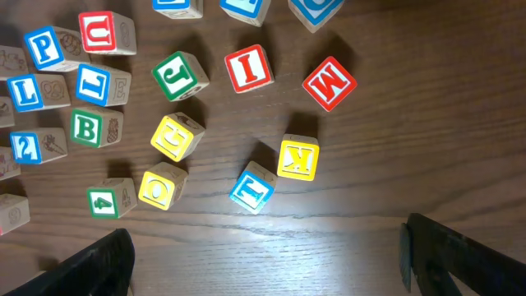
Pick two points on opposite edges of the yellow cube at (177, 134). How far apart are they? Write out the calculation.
Physical size ≈ 3.8 cm
Edge pixels: (165, 154), (189, 117)
Size in the image = sqrt((189 - 165)^2 + (154 - 117)^2) = 44 px
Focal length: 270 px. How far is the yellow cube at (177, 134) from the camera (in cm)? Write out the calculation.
Depth = focal length * physical size / size in the image = 270 * 3.8 / 44 = 23.3 cm
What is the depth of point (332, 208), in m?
0.250
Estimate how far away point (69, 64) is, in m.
0.235
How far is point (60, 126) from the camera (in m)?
0.272
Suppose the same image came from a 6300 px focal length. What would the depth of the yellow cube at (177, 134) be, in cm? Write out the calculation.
Depth = focal length * physical size / size in the image = 6300 * 3.8 / 44 = 544.1 cm
